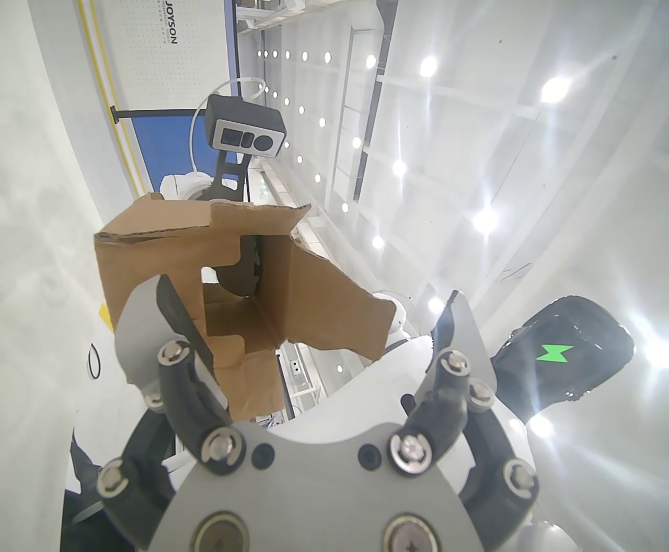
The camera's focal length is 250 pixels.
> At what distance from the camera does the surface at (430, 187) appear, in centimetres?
around 419.8 centimetres
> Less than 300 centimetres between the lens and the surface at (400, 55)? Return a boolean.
false
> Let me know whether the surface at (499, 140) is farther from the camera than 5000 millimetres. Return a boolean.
false
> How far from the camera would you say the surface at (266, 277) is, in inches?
around 6.6 inches
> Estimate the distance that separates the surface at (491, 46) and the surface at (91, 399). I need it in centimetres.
around 529.5 centimetres
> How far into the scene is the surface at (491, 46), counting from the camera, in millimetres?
around 2946 millimetres
